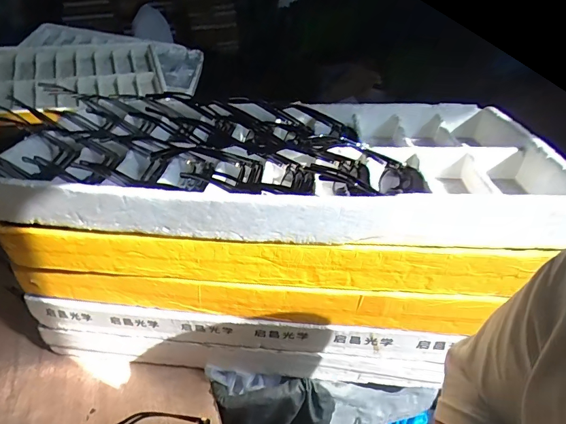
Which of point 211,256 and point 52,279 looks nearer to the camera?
point 211,256

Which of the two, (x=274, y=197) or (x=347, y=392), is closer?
(x=274, y=197)

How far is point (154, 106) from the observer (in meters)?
0.787

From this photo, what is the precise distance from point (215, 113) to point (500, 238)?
1.829 ft

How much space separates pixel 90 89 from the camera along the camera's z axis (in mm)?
1357

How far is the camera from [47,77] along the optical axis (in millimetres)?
1315

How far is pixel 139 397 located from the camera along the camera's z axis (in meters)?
0.663

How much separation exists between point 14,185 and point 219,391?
1.535ft

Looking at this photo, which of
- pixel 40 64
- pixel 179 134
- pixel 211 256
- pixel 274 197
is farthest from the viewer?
pixel 40 64

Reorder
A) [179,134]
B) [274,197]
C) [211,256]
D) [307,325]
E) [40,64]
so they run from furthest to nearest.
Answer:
1. [40,64]
2. [179,134]
3. [307,325]
4. [211,256]
5. [274,197]

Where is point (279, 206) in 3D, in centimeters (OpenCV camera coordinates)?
(-0.5, -0.7, 47.4)

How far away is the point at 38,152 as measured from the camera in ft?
2.166

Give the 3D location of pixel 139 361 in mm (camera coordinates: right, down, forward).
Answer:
(-275, 287, 722)

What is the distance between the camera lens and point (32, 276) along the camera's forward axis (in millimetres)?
614

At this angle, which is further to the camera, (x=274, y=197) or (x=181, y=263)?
(x=181, y=263)

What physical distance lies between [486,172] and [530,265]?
190 millimetres

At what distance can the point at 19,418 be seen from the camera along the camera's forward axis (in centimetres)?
63.2

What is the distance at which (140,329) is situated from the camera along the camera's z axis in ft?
2.164

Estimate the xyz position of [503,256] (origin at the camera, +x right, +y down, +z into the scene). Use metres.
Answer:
(0.276, 0.056, 0.505)

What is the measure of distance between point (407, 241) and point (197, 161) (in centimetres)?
35.1

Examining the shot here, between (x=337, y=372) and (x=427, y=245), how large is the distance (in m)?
0.303

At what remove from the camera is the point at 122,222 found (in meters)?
0.515

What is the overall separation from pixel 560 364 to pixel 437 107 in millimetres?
624
